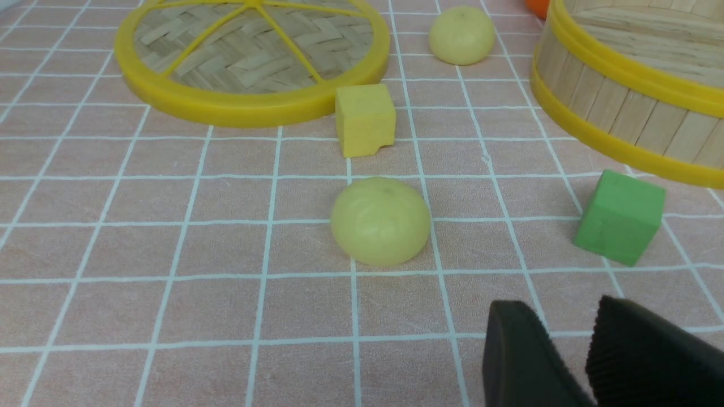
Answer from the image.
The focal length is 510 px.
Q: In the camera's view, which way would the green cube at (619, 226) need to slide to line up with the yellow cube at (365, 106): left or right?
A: left
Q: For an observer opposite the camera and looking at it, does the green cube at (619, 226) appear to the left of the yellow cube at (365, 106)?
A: yes
